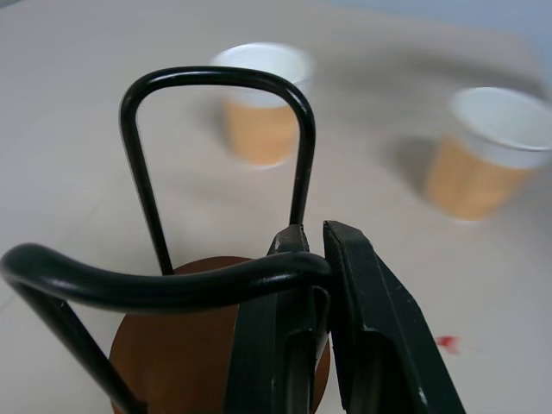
[INFO] farther of the surface at column 435, row 197 and the surface at column 4, row 290: the surface at column 435, row 197
[INFO] the surface at column 125, row 136-to-surface at column 498, row 179 depth gap: 12.4 centimetres
[INFO] camera range to the surface at column 13, row 285: 6.6 centimetres
[INFO] the surface at column 4, row 290 distance from the surface at column 13, row 285: 20.6 centimetres
